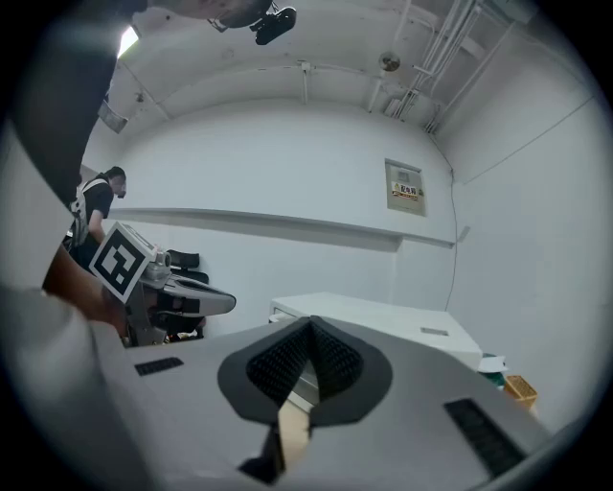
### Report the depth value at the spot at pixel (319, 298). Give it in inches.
16.1in.

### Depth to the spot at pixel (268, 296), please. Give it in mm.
1186mm.

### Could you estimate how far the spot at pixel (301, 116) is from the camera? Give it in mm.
1292mm.

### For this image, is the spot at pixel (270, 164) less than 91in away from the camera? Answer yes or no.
Yes.

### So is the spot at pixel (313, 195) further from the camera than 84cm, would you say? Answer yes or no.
Yes.

